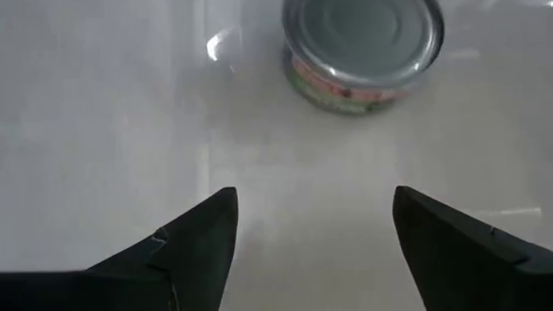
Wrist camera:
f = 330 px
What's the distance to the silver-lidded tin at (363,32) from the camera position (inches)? 6.2 inches from the camera.
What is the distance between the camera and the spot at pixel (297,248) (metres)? The camera is 0.163 metres from the spot at pixel (297,248).
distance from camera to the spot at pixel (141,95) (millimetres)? That's 188 millimetres.
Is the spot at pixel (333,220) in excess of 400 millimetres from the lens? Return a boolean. False
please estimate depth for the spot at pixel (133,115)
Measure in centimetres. It's 18.4 centimetres away.
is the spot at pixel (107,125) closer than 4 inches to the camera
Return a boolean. False
